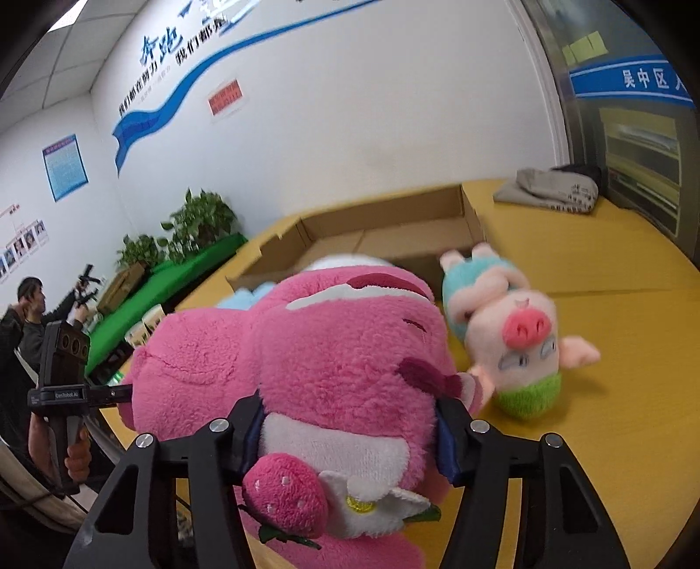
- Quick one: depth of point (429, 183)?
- 102.0 centimetres
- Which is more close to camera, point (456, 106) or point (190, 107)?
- point (456, 106)
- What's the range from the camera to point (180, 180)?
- 143.0 centimetres
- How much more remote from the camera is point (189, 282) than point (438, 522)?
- 107.6 centimetres
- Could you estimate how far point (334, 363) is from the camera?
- 9.4 centimetres
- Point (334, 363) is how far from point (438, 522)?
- 18.4 centimetres
